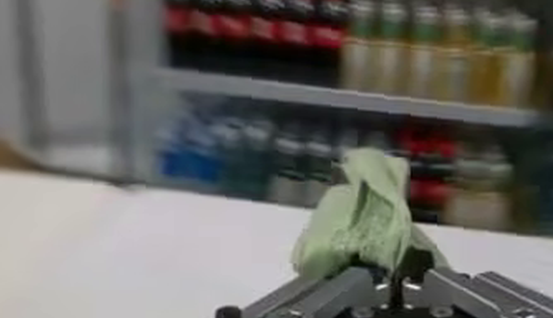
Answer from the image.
Depth reading at pixel [535, 189]?
A: 0.67 m B: 0.38 m C: 1.19 m D: 2.10 m
C

Pixel [519, 85] is how far from the camera?
A: 1.21 m B: 0.70 m C: 0.41 m
A

I'm wondering how far pixel [535, 189] is from pixel [375, 93].
A: 0.43 m B: 1.44 m C: 0.79 m
A

